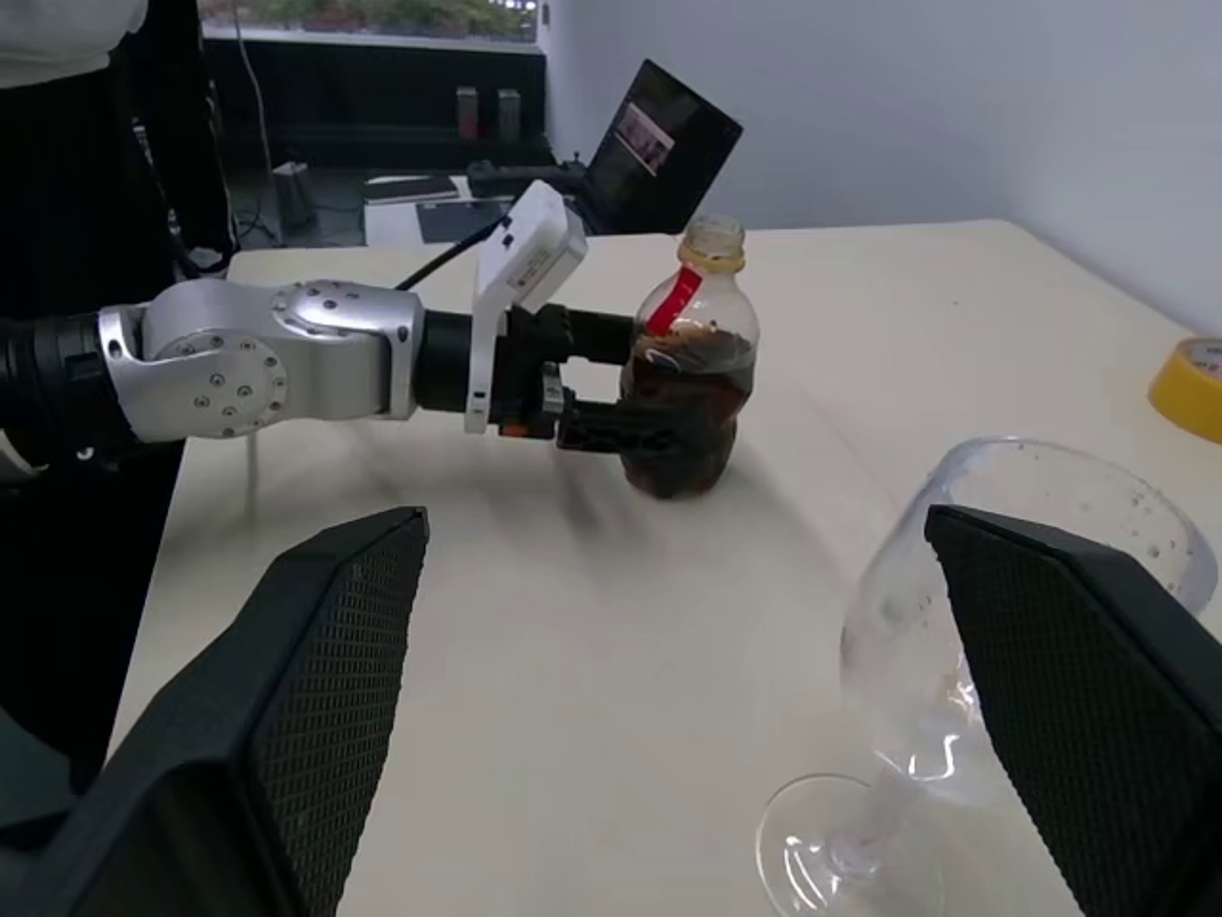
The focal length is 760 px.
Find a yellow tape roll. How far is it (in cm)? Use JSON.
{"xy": [1186, 392], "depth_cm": 51.1}
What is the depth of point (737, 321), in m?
0.375
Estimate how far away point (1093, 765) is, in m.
0.072
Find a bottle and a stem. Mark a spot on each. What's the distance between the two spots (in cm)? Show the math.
Bottle: at (697, 325), depth ≈ 36.8 cm
Stem: at (860, 841), depth ≈ 27.9 cm
Difference in the image plane ≈ 21.4 cm
Depth difference = 36.8 - 27.9 = 8.9 cm
Distance = √(difference in the image plane² + depth difference²) = √(21.4² + 8.9²) = 23.2 cm
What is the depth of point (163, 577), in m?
0.348
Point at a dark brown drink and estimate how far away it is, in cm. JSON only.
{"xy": [697, 371], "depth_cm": 37.2}
